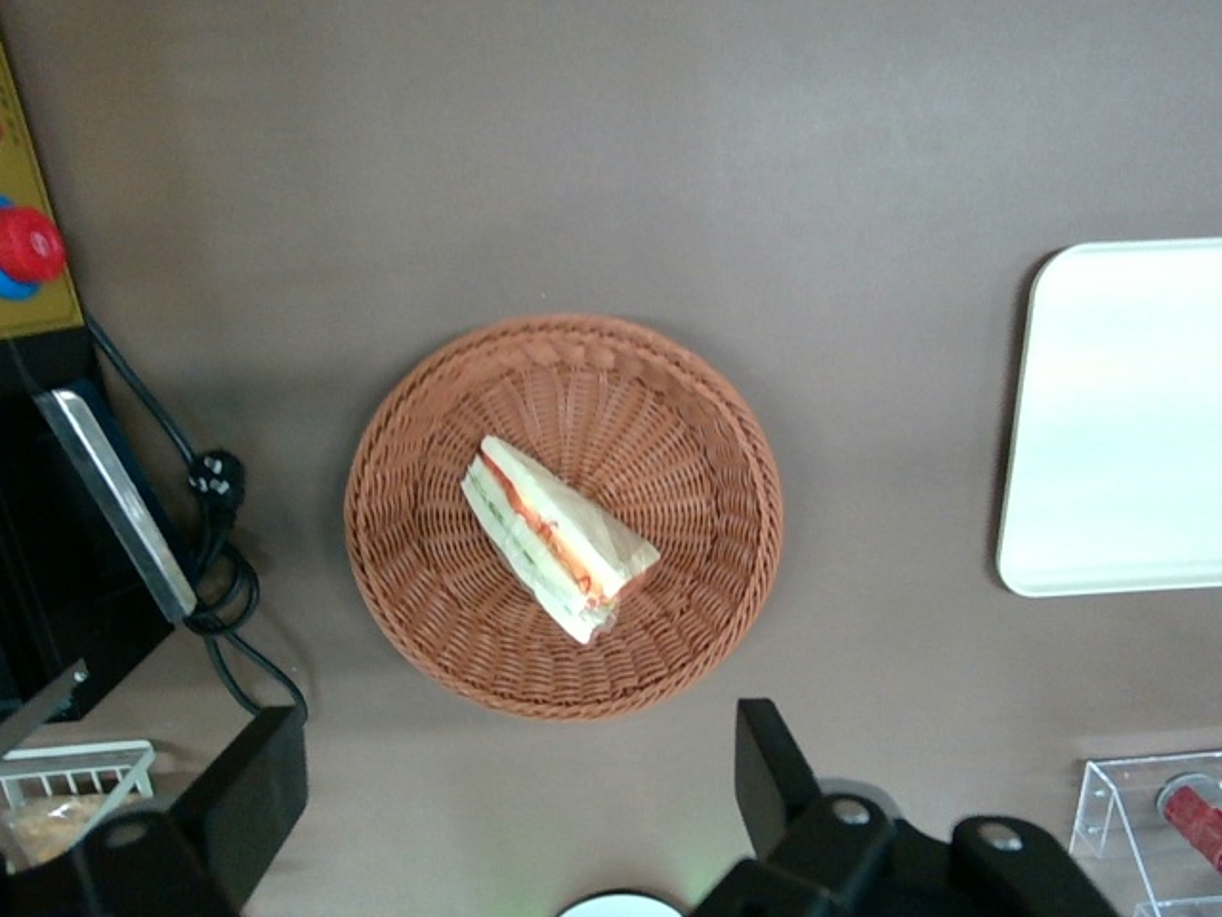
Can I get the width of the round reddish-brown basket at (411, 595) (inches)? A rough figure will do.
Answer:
about 11 inches
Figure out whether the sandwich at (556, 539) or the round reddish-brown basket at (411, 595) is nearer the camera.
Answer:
the sandwich
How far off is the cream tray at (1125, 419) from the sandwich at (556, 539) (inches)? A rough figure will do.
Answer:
about 17 inches
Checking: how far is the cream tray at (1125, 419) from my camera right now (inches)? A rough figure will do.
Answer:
about 21 inches
